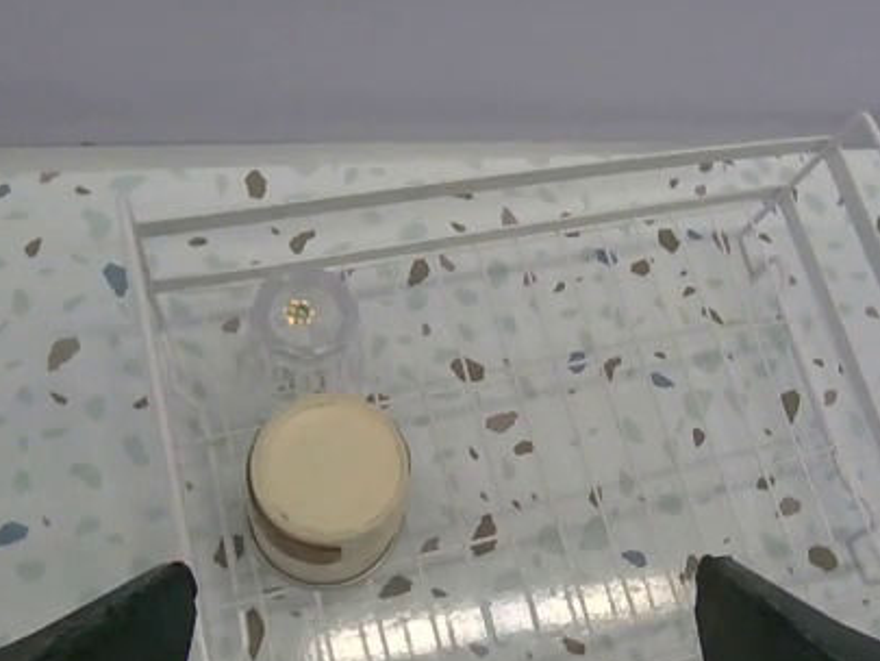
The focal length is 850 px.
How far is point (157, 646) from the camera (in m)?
0.13
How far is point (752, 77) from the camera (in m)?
0.58
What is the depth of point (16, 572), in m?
0.42
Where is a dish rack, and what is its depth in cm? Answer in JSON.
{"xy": [642, 364], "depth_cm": 54.6}
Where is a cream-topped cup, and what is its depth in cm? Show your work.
Location: (329, 462)
Endpoints: (248, 489), (405, 489)
Size in the image = 405 − 248 = 157 px
Physical size ≈ 6.2 cm
Depth = focal length × physical size ÷ size in the image = 850 × 6.2 ÷ 157 = 33.6 cm
